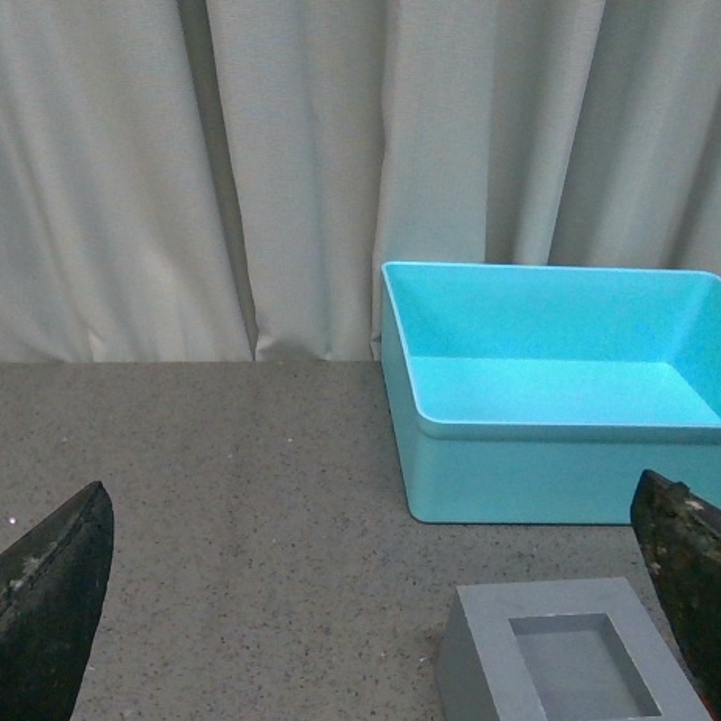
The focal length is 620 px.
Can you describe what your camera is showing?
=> An empty blue bin and a grey block with a recess sit on a speckled grey surface in front of a pale curtain, with two dark gripper fingers at the edges.
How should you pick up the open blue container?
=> Grip one wall by the rim
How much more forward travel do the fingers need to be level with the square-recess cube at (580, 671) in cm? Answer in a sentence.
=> In the gripper's forward direction, the gap from the tips to the square-recess cube at (580, 671) measures 10.3 centimeters.
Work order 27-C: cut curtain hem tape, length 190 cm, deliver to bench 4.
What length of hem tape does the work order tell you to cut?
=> The work order calls for 190 cm of hem tape.
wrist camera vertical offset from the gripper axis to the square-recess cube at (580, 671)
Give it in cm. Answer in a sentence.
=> From the hand camera's perspective, the square-recess cube at (580, 671) is offset from the gripper centerline by 19.5 centimeters down.
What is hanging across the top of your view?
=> A pale grey curtain
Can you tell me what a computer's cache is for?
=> It keeps frequently used data close at hand so it can be accessed faster.
